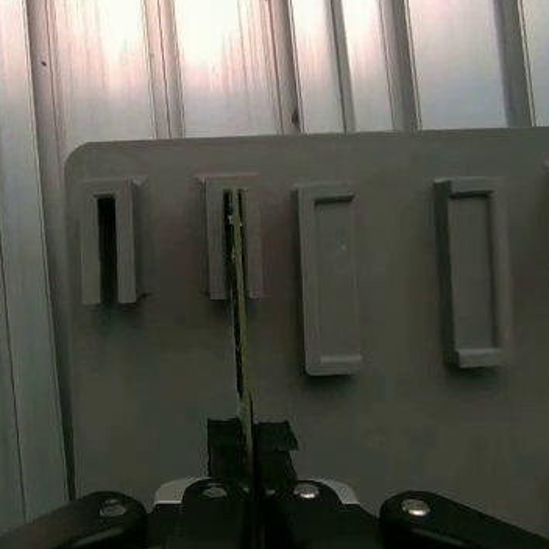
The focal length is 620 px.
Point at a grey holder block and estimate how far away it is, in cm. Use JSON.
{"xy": [471, 231], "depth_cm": 19.2}
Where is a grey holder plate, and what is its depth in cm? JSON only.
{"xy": [454, 350], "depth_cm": 19.2}
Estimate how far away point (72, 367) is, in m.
0.20
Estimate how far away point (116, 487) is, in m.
0.20
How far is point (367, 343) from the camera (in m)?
0.20
